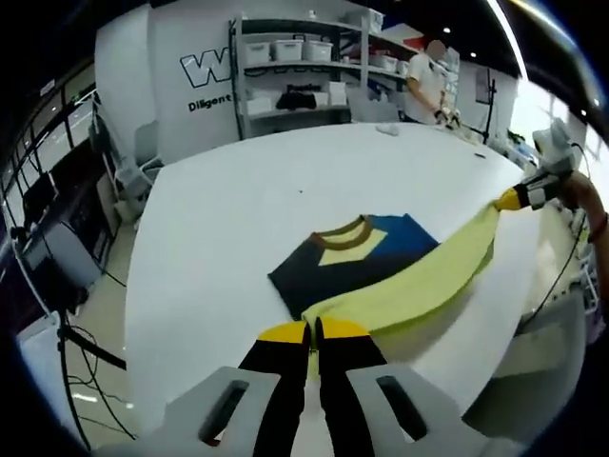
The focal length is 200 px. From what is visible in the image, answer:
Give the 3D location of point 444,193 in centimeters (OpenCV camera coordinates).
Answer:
(24.9, -6.4, 30.6)

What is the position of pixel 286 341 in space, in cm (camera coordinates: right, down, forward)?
(-1.0, 5.3, 8.4)

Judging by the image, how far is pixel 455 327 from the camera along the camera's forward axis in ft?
0.526

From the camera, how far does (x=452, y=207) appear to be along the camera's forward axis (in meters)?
0.282

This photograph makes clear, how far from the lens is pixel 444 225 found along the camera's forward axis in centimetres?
25.4

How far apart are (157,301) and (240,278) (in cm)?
9.5

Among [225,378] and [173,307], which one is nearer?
[225,378]

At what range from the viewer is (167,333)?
13.9cm

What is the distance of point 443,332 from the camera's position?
15.9 centimetres

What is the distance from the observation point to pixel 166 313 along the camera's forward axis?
147 mm

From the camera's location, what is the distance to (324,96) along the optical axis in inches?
40.30

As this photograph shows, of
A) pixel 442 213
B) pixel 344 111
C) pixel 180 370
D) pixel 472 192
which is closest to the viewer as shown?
pixel 180 370

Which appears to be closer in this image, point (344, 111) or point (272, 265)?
point (272, 265)

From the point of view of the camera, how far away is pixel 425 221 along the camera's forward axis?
25.4cm

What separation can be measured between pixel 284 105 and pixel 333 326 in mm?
1174

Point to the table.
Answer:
(219, 228)

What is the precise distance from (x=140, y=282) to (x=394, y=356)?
267 mm
